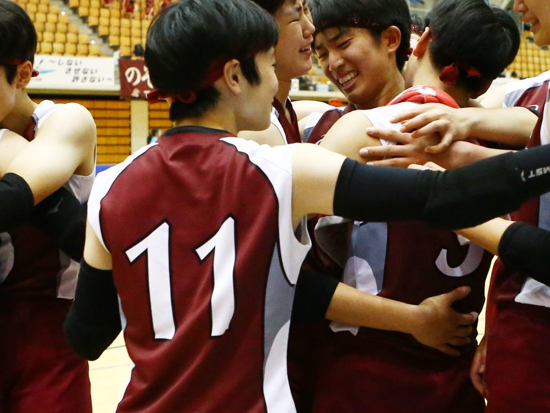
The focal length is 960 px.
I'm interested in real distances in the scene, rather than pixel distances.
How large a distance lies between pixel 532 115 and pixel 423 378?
2.02ft

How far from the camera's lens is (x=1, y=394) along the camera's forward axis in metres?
2.19

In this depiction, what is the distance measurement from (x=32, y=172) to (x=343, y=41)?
801 millimetres

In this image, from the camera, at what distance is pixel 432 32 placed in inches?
91.1

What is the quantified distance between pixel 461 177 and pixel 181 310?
525mm

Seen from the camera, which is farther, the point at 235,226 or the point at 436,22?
the point at 436,22

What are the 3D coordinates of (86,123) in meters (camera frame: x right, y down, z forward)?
(-0.45, -0.20, 2.31)

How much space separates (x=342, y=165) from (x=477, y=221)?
0.24 meters

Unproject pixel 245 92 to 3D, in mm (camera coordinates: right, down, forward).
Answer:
(-56, -208, 1797)

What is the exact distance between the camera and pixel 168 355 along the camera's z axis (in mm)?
1649

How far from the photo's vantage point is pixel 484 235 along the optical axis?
1.89 m

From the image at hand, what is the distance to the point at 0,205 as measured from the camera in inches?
78.8

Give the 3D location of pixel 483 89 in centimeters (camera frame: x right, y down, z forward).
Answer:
(50, -28, 240)

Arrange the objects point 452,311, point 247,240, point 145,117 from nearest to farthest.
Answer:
point 247,240 → point 452,311 → point 145,117

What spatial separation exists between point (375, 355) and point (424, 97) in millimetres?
565

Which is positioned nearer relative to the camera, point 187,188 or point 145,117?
point 187,188

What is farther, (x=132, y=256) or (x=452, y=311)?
(x=452, y=311)

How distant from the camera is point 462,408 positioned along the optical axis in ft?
7.17

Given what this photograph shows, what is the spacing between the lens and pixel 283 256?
66.4 inches

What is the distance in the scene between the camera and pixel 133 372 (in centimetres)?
170

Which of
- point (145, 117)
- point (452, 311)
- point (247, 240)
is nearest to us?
point (247, 240)

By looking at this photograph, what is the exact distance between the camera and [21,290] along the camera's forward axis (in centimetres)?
228

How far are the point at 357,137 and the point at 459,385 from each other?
2.05ft
